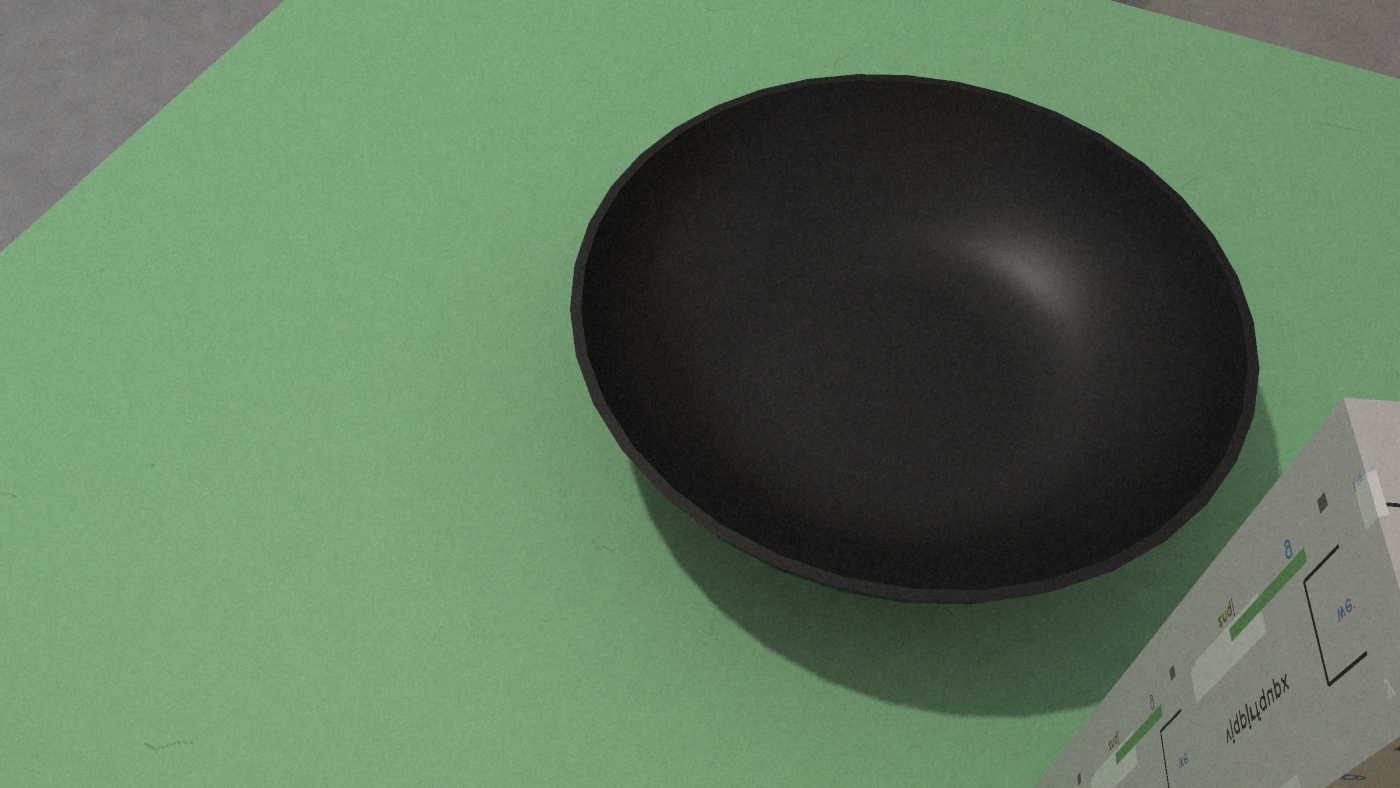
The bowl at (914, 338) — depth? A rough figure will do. about 36 centimetres
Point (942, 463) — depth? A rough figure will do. about 33 centimetres
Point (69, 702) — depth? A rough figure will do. about 29 centimetres
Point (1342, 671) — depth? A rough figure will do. about 14 centimetres
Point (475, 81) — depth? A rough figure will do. about 43 centimetres
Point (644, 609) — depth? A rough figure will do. about 31 centimetres
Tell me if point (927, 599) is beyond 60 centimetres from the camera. nope
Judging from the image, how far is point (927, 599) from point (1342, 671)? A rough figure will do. about 13 centimetres
